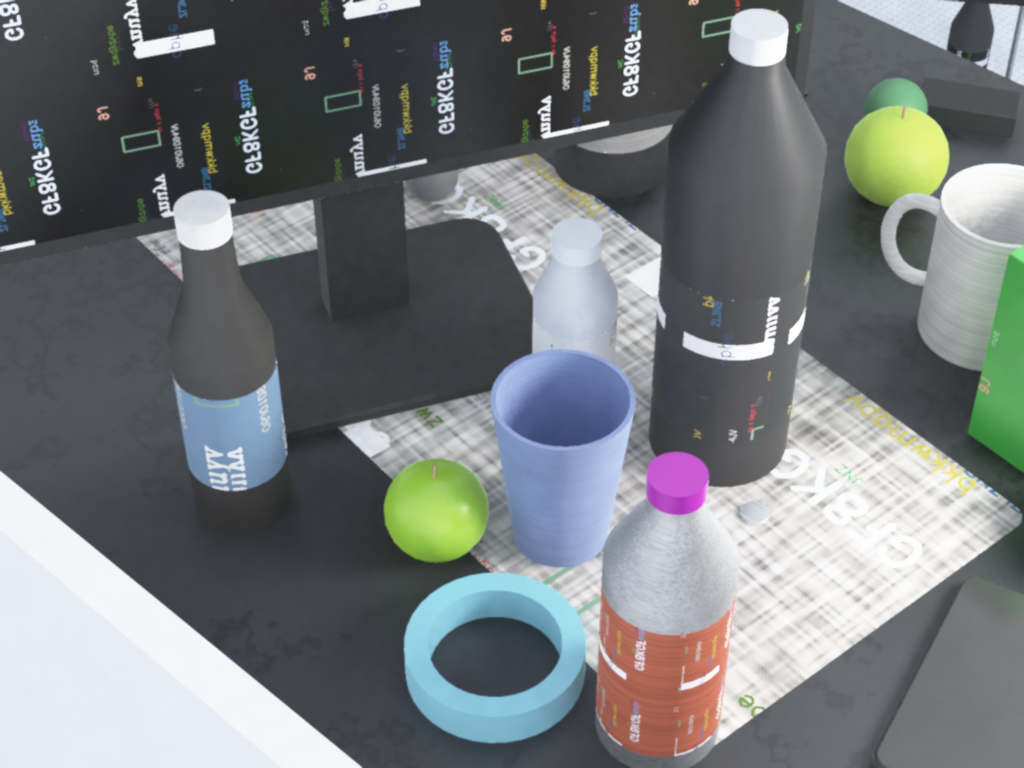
Find the distance between the block seen at column 971, row 107 and the mug seen at column 963, row 257. Roughly is fine.
roughly 0.3 metres
Before I pick it up, is the bottle seen at column 226, row 378 wider than 0.03 metres? Return a boolean.
true
From where this photo was taken, how far away is the mug seen at column 963, row 257? Roughly is fine.
roughly 1.2 metres
